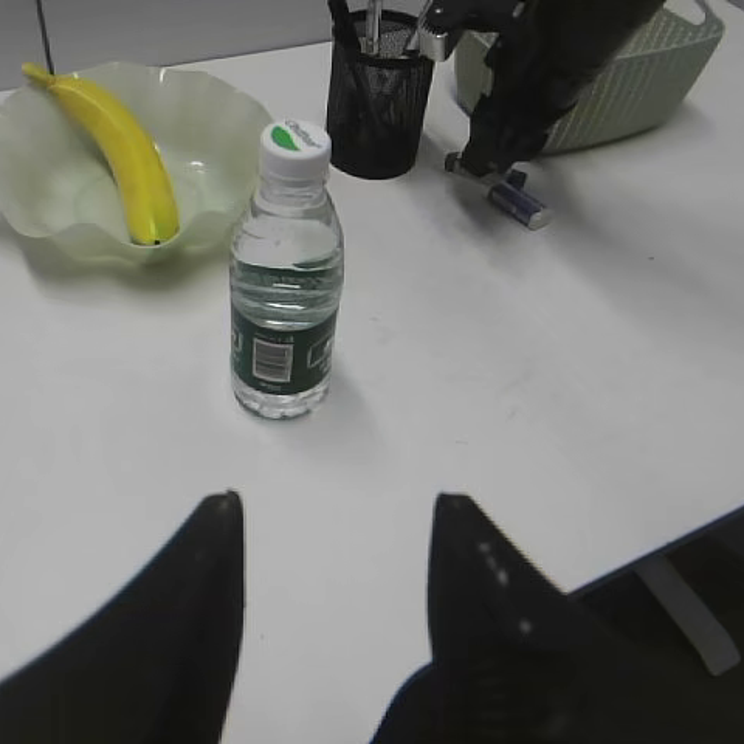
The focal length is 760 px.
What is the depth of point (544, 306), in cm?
51.8
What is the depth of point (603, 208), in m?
0.603
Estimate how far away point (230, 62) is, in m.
0.726
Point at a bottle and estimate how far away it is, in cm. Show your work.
Position in the image: (284, 279)
Edge pixels: (230, 269), (343, 269)
Apparent span = 343 - 230 = 113 px
Physical span ≈ 5.5 cm
Distance from the camera = focal length · physical span / apparent span = 760 · 5.5 / 113 = 37.0 cm
